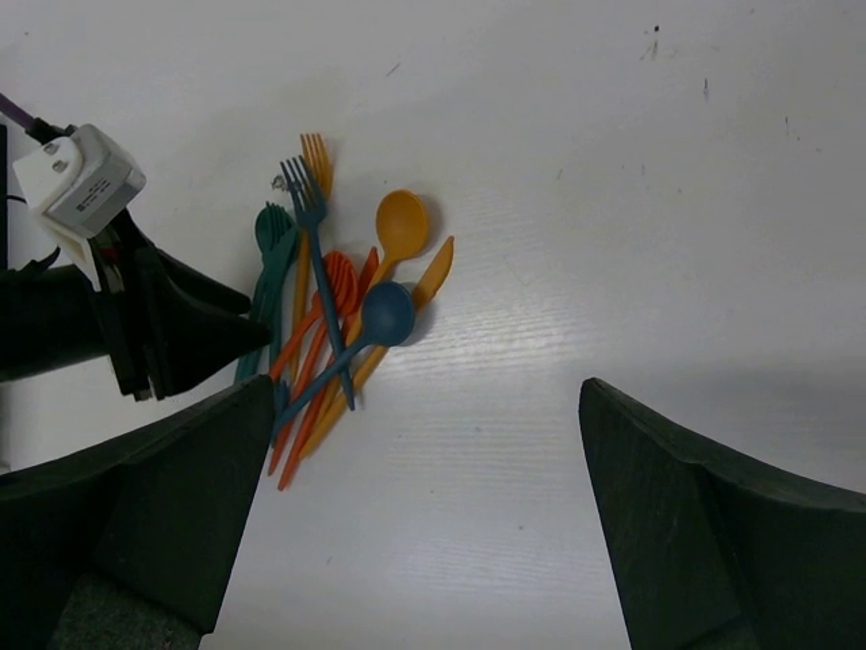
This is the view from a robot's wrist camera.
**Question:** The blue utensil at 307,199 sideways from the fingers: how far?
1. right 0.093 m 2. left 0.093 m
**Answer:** 2

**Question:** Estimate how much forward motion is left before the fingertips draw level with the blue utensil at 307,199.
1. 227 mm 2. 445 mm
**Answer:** 1

